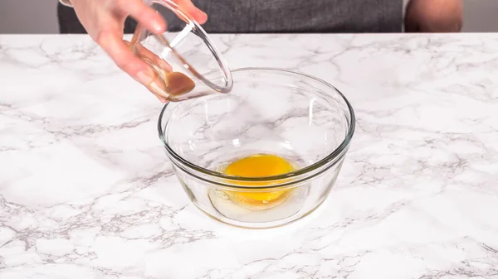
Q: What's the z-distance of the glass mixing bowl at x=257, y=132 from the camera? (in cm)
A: That's 74.0 centimeters.
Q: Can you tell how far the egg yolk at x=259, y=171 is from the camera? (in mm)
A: Approximately 689 millimeters.
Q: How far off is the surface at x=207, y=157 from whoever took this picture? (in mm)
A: Approximately 722 millimeters.
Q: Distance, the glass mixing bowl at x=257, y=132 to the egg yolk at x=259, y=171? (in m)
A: Best guess: 0.059 meters.
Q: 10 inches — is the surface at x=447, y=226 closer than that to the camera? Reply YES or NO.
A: NO
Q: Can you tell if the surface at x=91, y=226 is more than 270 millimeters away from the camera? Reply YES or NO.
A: YES
